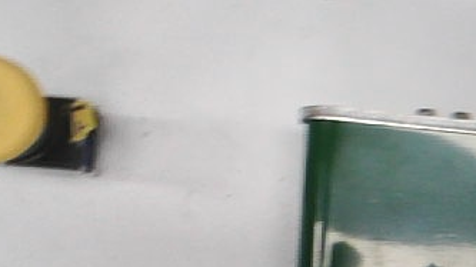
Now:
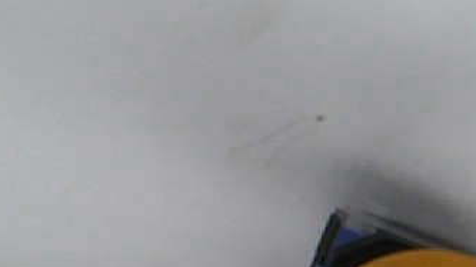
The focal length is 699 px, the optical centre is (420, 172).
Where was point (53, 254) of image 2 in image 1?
out of view
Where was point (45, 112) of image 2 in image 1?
out of view
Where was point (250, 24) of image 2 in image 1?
out of view
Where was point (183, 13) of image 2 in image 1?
out of view
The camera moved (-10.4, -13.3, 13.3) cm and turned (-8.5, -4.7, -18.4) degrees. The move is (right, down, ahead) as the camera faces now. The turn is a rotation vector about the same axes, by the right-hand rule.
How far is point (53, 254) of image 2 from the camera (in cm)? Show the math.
Match in image 1: out of view, so can't triangulate
Depth by eye: about 17.3 cm
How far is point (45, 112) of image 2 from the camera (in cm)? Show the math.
Match in image 1: out of view, so can't triangulate
Depth by eye: about 17.1 cm
